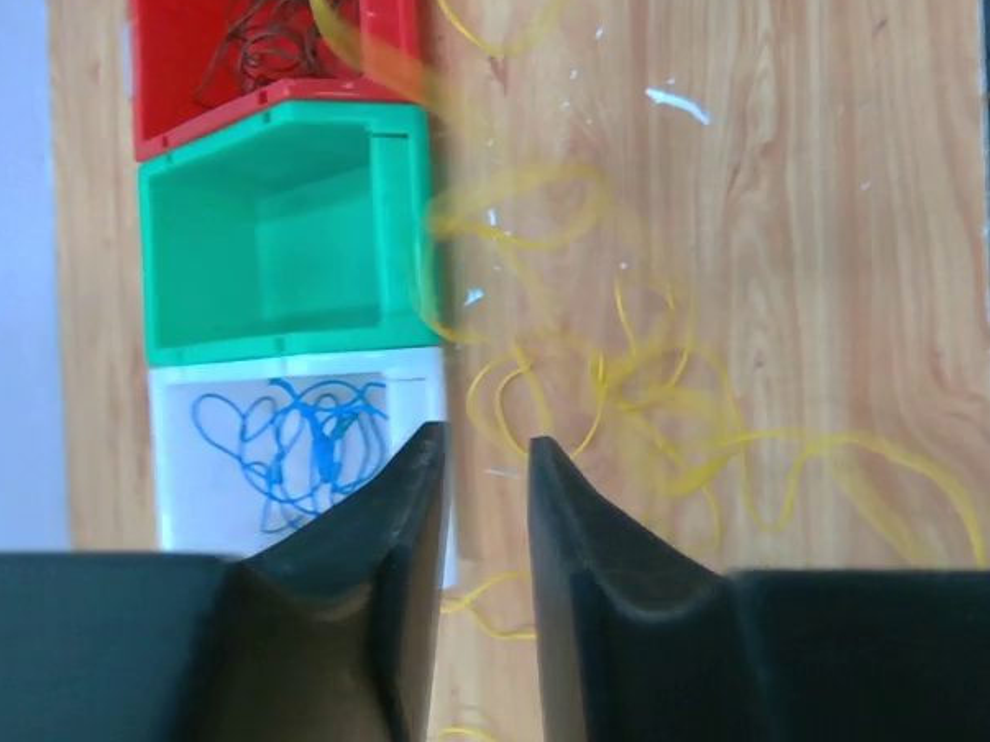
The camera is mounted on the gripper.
Relative to the green plastic bin at (281, 204), is the camera's pointing error a leftward one? Answer in JSON.
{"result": "no"}

Nudging the red plastic bin at (179, 53) so it sits further from the image's vertical centre line means moving it which way, left or right? Answer in JSON.
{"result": "left"}

